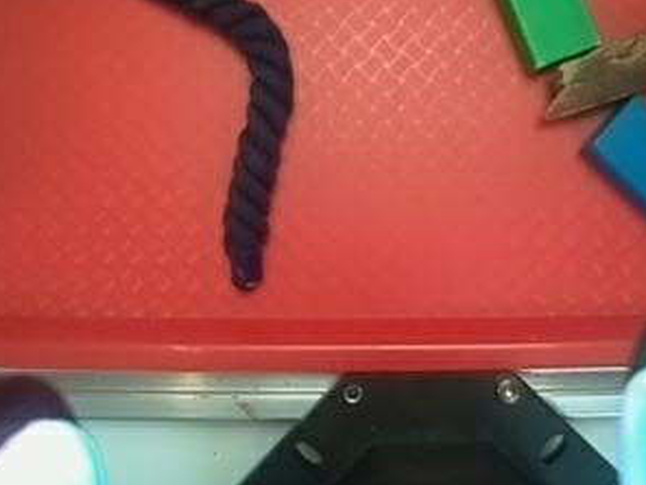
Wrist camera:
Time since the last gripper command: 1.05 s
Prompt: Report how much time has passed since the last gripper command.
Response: 1.05 s have passed since the last gripper command.

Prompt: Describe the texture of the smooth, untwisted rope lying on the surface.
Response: The rope is not smooth and untwisted; it has a thick, twisted texture.

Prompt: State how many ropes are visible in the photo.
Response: There is one rope visible.

Prompt: Distance of the spot at (616, 73) from the lens? I need it in metres. Answer in a sentence.
Response: The distance from the camera to the spot at (616, 73) is 0.271m.

Prompt: Tell me how far into the scene the spot at pixel (293, 285) sits, measured from the camera. I need it in metres. Answer in a sentence.
Response: Along the camera's viewing axis, the spot at pixel (293, 285) is 0.297m out.

Prompt: Depth reading at the spot at pixel (156, 322)? I need it in metres. Answer in a sentence.
Response: The spot at pixel (156, 322) lies at roughly 0.297m from the camera.

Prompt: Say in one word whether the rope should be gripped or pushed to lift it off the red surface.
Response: Gripped

